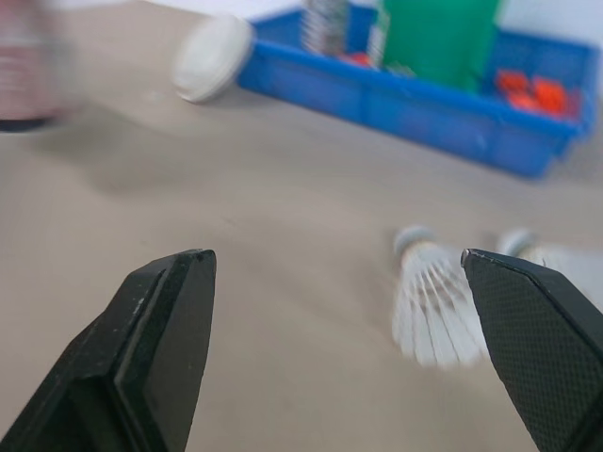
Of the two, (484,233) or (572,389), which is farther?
(484,233)

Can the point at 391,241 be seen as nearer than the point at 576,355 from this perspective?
No

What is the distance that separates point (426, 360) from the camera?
178 mm

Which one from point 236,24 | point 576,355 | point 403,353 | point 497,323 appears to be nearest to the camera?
point 576,355

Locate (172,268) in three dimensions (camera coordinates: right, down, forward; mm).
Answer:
(-27, 9, 75)

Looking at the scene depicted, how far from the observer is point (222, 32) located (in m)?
0.399

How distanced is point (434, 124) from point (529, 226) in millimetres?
121

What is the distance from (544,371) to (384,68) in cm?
44.1

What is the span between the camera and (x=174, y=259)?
80 millimetres

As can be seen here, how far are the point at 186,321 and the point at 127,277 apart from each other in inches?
0.58

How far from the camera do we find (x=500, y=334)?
0.273 feet

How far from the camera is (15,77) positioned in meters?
0.247

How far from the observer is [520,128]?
0.291m

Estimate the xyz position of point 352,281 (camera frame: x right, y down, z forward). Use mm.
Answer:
(28, 32, 220)

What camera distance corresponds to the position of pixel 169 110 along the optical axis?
387 mm

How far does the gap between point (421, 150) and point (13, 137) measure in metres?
0.372

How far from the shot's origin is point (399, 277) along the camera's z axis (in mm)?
223

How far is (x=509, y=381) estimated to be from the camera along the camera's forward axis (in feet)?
0.262

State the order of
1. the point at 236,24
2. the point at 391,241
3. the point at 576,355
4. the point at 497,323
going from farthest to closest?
1. the point at 236,24
2. the point at 391,241
3. the point at 497,323
4. the point at 576,355

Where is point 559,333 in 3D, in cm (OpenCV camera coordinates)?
(4.5, 1.9, 6.5)

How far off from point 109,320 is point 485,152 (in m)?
0.330

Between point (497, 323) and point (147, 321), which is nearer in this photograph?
point (147, 321)

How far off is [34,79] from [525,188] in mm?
379
